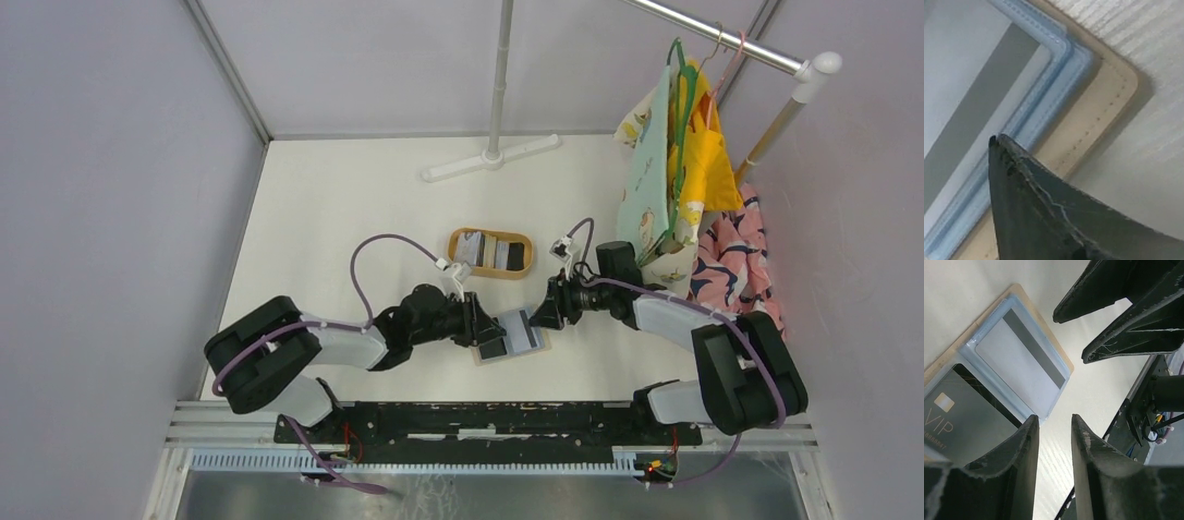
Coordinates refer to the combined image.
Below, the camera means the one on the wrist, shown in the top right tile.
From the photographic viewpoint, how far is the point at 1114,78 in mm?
169

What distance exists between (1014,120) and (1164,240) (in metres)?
0.094

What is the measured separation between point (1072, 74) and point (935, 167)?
2.35 inches

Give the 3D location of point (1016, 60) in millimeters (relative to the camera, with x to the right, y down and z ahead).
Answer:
(-12, -23, 172)

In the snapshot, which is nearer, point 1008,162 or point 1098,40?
point 1008,162

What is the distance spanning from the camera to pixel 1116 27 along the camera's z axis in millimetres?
169

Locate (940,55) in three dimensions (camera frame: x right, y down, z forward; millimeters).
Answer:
(-40, -27, 185)

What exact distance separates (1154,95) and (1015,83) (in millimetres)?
41

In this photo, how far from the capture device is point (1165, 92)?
0.540 ft

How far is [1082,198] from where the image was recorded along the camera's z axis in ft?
0.335

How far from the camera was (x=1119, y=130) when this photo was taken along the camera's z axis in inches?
6.72

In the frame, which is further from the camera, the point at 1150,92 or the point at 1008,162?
the point at 1150,92

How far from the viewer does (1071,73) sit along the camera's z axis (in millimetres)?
166

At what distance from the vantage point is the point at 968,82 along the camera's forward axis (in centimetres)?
18.0

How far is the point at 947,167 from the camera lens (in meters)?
0.184

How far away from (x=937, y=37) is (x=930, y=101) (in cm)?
2.4
